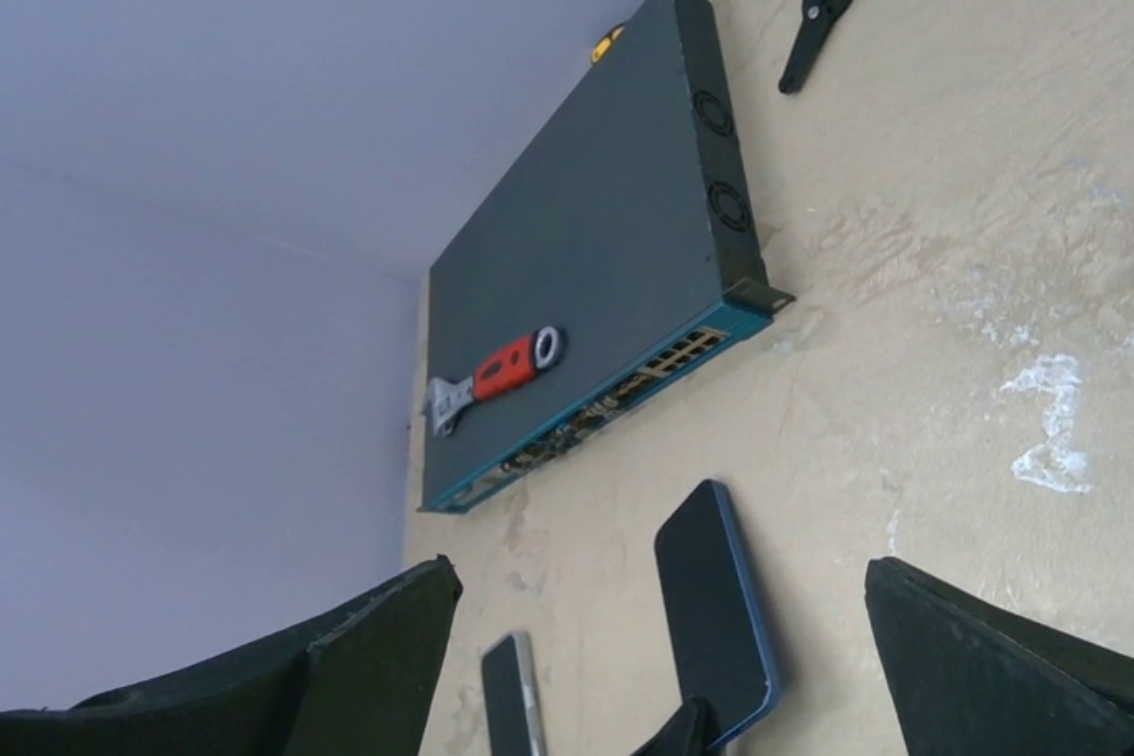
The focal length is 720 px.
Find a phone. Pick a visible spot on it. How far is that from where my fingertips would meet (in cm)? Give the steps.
Where the fingertips would meet: pixel (662, 532), depth ≈ 14.8 cm
Phone: pixel (723, 651), depth ≈ 39.3 cm
Forward = object depth − fingertip depth = 39.3 − 14.8 = 24.5 cm
Right of the fingertips ≈ 3.0 cm
Down from the fingertips ≈ 10.9 cm
Total distance = √(forward² + right² + down²) = √(24.5² + 3.0² + 10.9²) = 27.0 cm
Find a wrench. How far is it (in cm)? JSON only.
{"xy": [529, 354], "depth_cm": 56.0}
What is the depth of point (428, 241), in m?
0.92
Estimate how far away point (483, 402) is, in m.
0.64
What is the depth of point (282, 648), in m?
0.09
